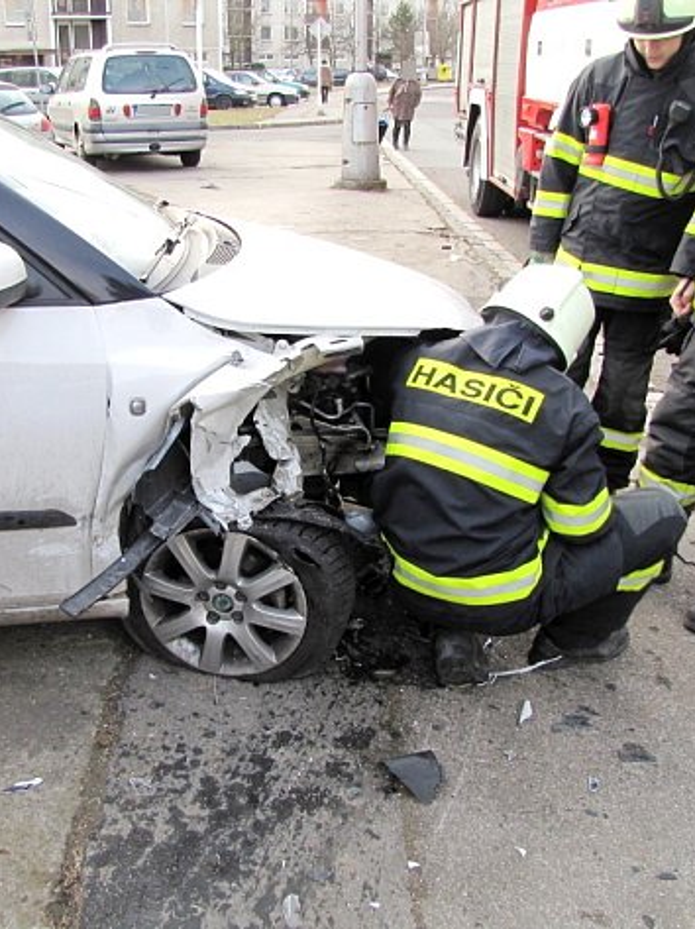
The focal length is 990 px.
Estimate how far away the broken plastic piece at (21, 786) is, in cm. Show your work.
Edges: (4, 790), (43, 780)
Physical size ≈ 10.3 cm
Size in pixels = √((43 - 4)² + (790 - 780)²) = 40 px
Distance from the camera = focal length · physical size / size in pixels = 990 · 10.3 / 40 = 254.9 cm
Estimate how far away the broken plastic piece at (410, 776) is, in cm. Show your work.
Edges: (385, 770), (444, 771)
Physical size ≈ 15.3 cm
Size in pixels = √((444 - 385)² + (771 - 770)²) = 59 px
Distance from the camera = focal length · physical size / size in pixels = 990 · 15.3 / 59 = 256.7 cm
